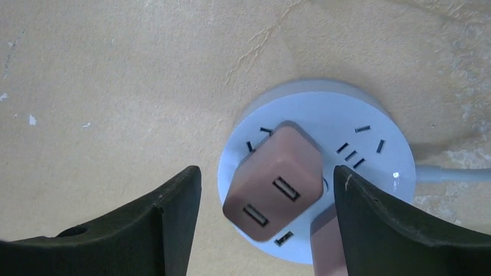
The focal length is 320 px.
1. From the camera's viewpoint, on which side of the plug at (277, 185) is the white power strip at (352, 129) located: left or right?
right
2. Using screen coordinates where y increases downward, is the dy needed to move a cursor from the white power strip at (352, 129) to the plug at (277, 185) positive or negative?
positive
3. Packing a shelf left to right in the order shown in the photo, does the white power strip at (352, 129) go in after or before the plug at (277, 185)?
after
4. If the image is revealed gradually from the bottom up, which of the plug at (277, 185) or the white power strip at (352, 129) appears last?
the white power strip
